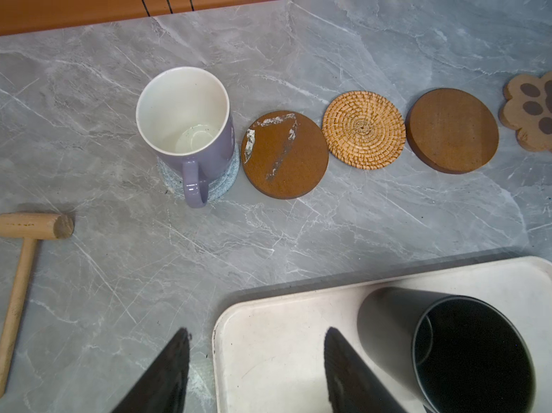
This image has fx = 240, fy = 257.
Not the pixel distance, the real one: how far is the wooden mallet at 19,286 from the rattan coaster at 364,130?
Around 17.2in.
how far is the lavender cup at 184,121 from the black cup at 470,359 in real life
Around 14.1in.
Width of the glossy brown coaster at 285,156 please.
Around 4.3in.
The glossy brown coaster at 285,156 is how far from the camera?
Around 11.6in.
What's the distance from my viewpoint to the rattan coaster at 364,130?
Around 12.1in.
